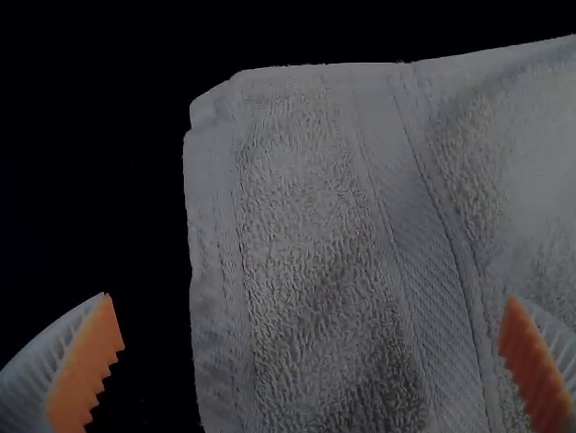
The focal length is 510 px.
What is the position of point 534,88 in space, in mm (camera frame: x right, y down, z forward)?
(104, -55, 187)

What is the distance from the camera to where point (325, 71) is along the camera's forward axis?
0.632 ft

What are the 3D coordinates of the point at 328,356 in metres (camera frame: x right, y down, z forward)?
(0.012, 0.042, 0.147)

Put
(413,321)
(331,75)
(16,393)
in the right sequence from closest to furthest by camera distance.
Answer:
1. (16,393)
2. (413,321)
3. (331,75)

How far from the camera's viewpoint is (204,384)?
146mm

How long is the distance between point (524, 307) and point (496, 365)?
0.04 m

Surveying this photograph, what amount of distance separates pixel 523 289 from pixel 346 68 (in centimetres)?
10.8

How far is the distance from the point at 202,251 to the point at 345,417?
2.74 inches

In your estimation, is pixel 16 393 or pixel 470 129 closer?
pixel 16 393

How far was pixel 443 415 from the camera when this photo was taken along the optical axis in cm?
13.7

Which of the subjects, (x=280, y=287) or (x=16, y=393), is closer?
(x=16, y=393)

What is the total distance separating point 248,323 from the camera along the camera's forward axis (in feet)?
0.50

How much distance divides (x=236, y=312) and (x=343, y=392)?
0.04 meters

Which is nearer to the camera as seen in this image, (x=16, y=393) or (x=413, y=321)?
(x=16, y=393)

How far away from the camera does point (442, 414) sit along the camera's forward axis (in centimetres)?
13.7

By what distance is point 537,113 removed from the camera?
18.1 cm

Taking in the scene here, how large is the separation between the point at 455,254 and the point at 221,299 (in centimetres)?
7.7

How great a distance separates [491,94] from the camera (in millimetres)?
185

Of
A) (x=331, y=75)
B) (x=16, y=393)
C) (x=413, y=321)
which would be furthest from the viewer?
(x=331, y=75)

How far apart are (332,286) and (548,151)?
0.329ft

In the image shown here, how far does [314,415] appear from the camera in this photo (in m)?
0.14

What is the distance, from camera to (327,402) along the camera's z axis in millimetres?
141

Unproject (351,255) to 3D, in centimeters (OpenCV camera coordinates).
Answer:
(2.0, 1.2, 16.1)
